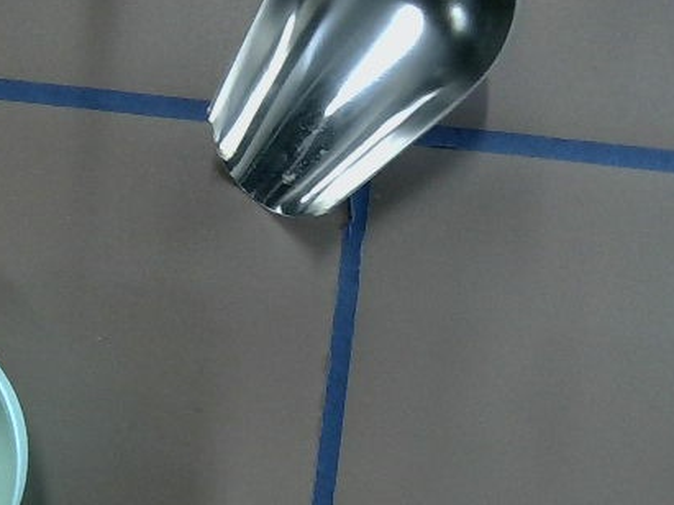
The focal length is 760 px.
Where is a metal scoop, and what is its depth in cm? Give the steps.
Pixel: (373, 35)
Opposite edges: (259, 10), (453, 106)
Size in the image = √((453 - 259)² + (106 - 10)²) = 216 px
Physical size ≈ 9.4 cm
Depth = focal length × physical size / size in the image = 760 × 9.4 / 216 = 33.1 cm
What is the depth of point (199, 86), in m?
0.356
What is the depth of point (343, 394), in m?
0.354
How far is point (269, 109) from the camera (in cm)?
33.9
